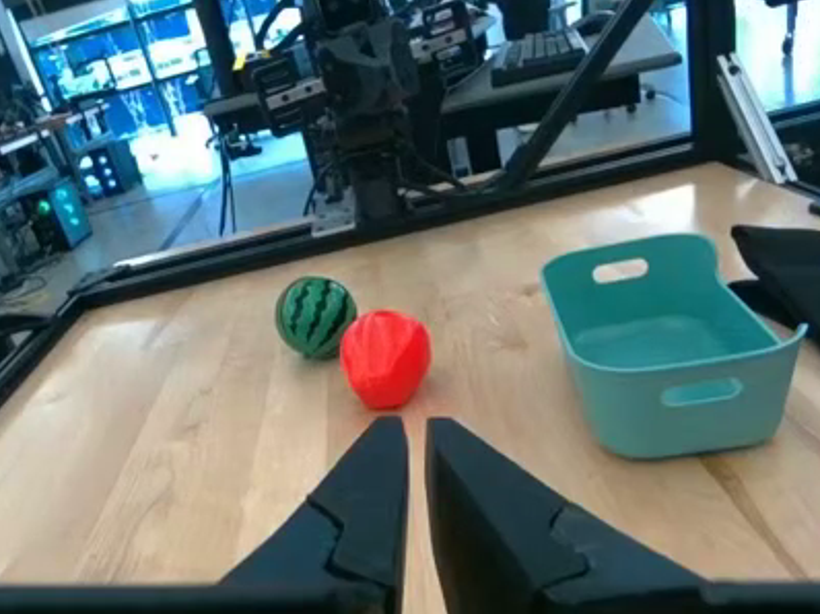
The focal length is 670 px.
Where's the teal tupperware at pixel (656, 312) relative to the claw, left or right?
right
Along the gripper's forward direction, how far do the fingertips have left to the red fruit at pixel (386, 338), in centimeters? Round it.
30 cm
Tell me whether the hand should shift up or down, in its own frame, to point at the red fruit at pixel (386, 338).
down
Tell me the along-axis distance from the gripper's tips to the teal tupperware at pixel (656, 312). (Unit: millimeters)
322 mm
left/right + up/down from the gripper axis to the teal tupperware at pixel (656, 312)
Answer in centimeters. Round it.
right 19 cm; down 8 cm
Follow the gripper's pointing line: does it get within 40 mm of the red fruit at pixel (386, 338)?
no
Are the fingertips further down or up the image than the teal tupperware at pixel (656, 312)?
down
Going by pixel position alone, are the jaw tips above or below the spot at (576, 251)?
below
